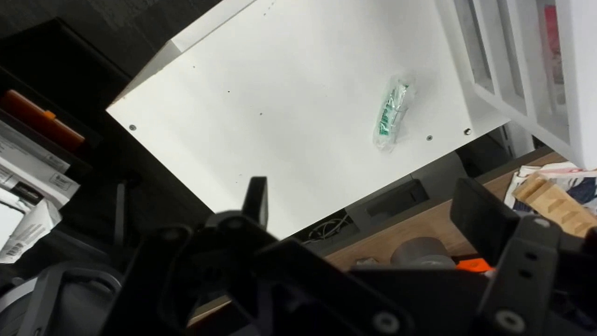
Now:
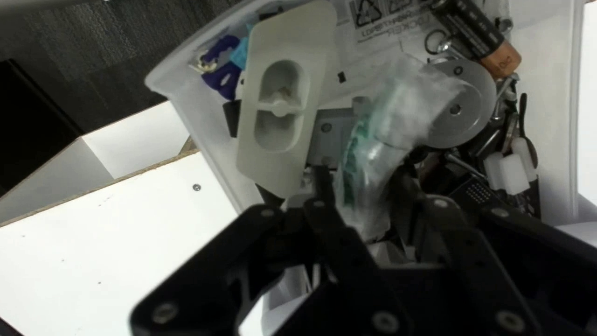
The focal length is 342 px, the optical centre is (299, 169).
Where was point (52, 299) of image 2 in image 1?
[218, 141]
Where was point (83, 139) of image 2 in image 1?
[174, 40]
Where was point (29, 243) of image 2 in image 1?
[199, 76]
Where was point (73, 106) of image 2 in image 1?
[123, 57]
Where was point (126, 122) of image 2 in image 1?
[213, 12]
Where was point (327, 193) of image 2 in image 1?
on the gripper
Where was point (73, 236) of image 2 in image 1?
[239, 59]
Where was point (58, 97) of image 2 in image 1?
[108, 50]
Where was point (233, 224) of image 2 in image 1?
on the gripper
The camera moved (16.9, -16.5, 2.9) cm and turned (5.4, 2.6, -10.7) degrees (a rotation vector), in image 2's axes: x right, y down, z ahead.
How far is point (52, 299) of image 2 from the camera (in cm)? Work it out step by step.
In image 1: (218, 141)
Lens distortion: small
With the camera's turn undone = (218, 141) rotated by (-5.4, -2.6, 10.7) degrees = (206, 157)
Parallax in x = 206 − 52 = 154 px
Pixels from centre = 206 − 299 = -93 px
Depth = (focal length × move right − pixels from centre × move ahead) / parallax = (342 × 16.9 − (-93) × 2.9) / 154 = (5779.8 − (-269.7)) / 154 = 6049.5 / 154 = 39.3 cm
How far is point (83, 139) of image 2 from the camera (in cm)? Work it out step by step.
In image 1: (174, 40)
Lens distortion: small
With the camera's turn undone = (174, 40) rotated by (-5.4, -2.6, 10.7) degrees = (184, 52)
Parallax in x = 184 − 83 = 101 px
Pixels from centre = 184 − 299 = -115 px
Depth = (focal length × move right − pixels from centre × move ahead) / parallax = (342 × 16.9 − (-115) × 2.9) / 101 = (5779.8 − (-333.5)) / 101 = 6113.3 / 101 = 60.5 cm
